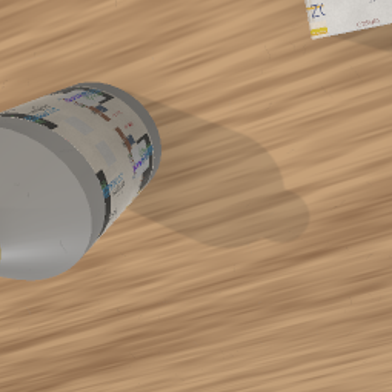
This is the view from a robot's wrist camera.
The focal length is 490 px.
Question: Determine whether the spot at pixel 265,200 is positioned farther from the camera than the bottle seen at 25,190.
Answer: Yes.

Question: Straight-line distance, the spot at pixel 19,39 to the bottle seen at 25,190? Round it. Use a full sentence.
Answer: The distance separating the spot at pixel 19,39 and the bottle seen at 25,190 is roughly 13 cm.

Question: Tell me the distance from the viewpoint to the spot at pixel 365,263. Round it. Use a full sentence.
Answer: The distance between the lens and the spot at pixel 365,263 is 31 cm.

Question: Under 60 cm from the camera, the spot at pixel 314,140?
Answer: Yes.

